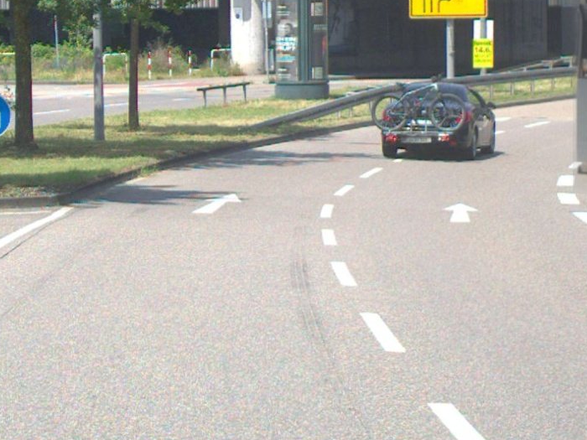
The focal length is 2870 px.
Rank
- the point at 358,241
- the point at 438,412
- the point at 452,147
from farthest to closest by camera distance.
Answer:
1. the point at 452,147
2. the point at 358,241
3. the point at 438,412

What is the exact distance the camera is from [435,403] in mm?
14790

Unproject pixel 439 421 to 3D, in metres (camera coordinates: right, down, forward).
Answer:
(0.70, 0.96, 13.87)

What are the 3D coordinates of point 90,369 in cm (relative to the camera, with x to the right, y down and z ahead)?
(-114, 83, 1614)

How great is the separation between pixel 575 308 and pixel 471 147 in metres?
31.7

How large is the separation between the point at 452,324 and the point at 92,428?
272 inches

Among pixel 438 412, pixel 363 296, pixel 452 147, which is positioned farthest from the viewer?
pixel 452 147

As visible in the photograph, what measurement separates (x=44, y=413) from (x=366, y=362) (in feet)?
11.6

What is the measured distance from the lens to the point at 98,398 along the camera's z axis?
1458 cm

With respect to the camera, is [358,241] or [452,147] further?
[452,147]

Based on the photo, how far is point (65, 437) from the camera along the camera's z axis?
1289 cm

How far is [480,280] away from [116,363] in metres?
8.60

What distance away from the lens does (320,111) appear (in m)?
65.8

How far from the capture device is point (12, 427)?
1315 centimetres

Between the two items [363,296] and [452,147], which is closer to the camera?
[363,296]

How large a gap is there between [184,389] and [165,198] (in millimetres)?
22457

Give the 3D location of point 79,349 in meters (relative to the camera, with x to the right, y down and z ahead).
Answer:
(-1.29, 0.78, 17.25)

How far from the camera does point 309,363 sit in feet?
54.9

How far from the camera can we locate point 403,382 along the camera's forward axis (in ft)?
51.7

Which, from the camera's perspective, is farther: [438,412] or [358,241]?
[358,241]

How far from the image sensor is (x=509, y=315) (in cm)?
2069

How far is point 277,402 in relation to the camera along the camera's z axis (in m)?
14.6

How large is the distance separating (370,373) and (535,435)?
2918 mm
